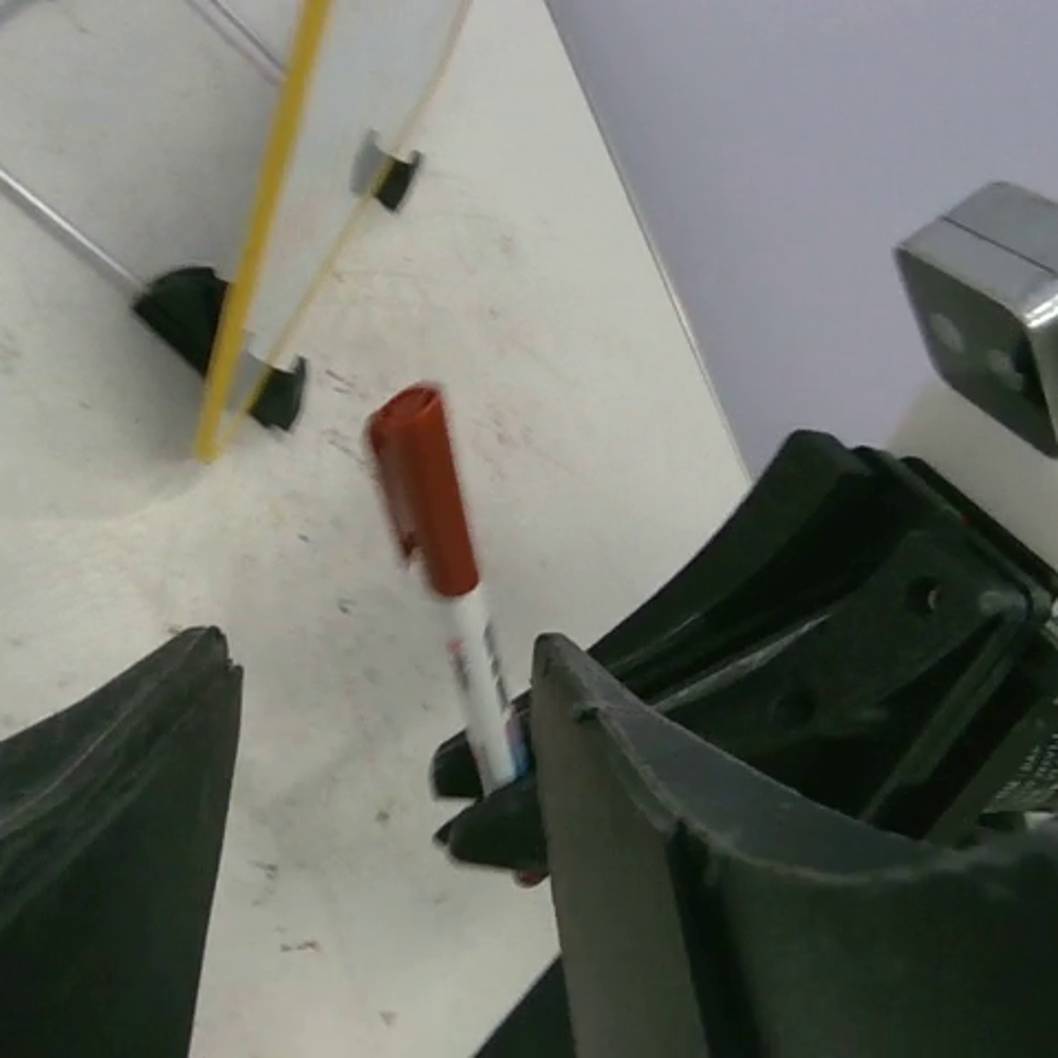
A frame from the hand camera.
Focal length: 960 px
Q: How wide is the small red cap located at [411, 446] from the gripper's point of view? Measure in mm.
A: about 13 mm
